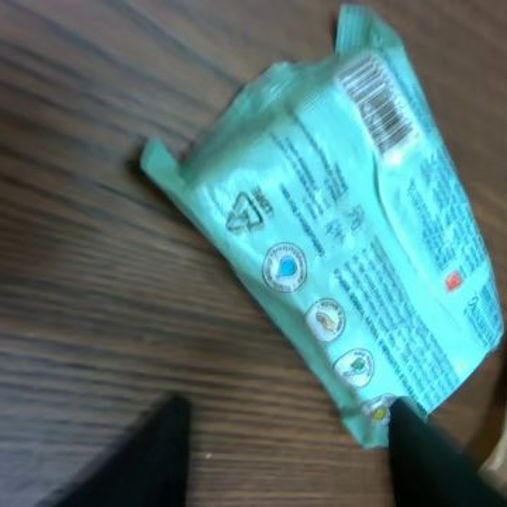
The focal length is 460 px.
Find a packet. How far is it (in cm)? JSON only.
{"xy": [318, 189], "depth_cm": 11.5}
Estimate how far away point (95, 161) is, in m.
0.110
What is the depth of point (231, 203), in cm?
10.8
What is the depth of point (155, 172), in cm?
11.1
